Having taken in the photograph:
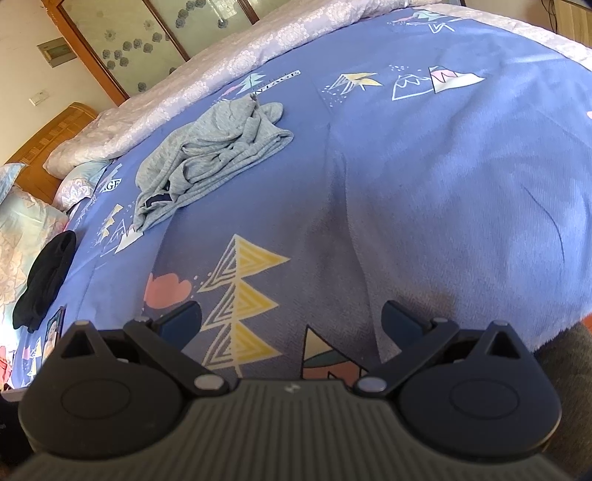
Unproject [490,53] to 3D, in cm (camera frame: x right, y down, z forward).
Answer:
(33.3, -31.3, 29.4)

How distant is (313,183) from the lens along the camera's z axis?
274mm

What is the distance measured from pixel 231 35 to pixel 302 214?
1.481m

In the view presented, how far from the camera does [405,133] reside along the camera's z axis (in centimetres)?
26.2

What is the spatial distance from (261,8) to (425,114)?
2.092 metres

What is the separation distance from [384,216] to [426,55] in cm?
38.4

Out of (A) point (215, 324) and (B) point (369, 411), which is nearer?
(B) point (369, 411)

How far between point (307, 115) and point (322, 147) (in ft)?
0.356

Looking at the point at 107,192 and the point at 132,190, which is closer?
the point at 132,190

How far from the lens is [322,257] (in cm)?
20.5

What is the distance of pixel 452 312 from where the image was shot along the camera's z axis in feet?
0.461

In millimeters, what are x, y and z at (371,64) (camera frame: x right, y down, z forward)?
(148, -327, 427)

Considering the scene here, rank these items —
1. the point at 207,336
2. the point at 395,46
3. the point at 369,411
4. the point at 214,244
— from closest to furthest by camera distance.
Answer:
the point at 369,411 → the point at 207,336 → the point at 214,244 → the point at 395,46

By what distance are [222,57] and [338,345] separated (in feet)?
3.532

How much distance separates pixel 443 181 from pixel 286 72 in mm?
559

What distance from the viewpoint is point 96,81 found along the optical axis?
62.96 inches

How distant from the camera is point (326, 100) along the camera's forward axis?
39.8 cm

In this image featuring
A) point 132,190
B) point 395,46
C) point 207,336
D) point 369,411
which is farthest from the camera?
point 132,190

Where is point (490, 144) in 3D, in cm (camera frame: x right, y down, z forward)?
(18.6, -9.0, 20.0)

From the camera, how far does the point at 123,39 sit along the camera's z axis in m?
1.469

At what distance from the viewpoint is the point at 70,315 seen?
378 mm

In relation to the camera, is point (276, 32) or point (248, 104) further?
point (276, 32)

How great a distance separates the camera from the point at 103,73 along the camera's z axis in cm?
159.4
